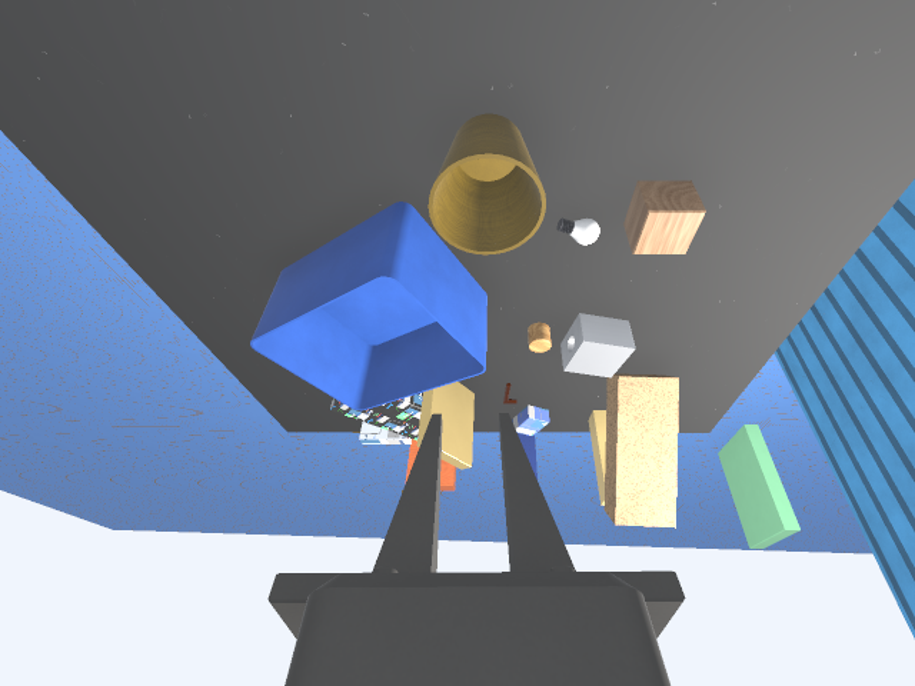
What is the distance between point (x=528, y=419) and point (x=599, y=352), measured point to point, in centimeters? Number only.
21.2

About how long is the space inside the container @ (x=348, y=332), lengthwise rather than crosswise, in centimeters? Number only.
17.9

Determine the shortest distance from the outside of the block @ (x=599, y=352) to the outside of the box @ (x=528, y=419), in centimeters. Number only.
15.9

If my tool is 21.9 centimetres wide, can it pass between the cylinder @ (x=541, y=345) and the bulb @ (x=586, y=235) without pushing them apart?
No.

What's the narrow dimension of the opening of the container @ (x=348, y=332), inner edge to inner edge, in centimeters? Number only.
15.1

